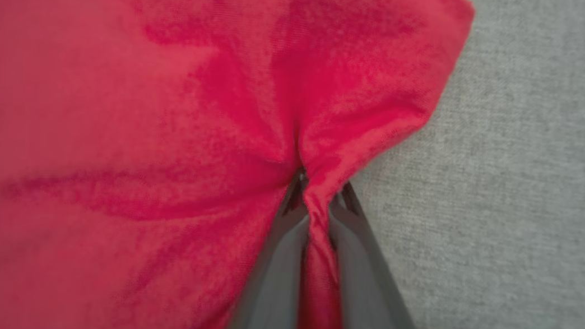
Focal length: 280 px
Find the distance between the spot at pixel (105, 101) and the spot at pixel (269, 169). I need it in cm. Roughly is fine. Use a full sentence.
Answer: The actual distance between the spot at pixel (105, 101) and the spot at pixel (269, 169) is close to 7 cm.
How far is the spot at pixel (269, 169) from where the picture was taken? I need it in cm. Roughly is fine. Use a full sentence.
Answer: The estimated depth of the spot at pixel (269, 169) from the camera is 9 cm.
Kindly provide the distance between the spot at pixel (394, 28) and the spot at pixel (91, 187). I need it in cm. Roughly is fine. Use a full sentence.
Answer: The actual distance between the spot at pixel (394, 28) and the spot at pixel (91, 187) is close to 12 cm.
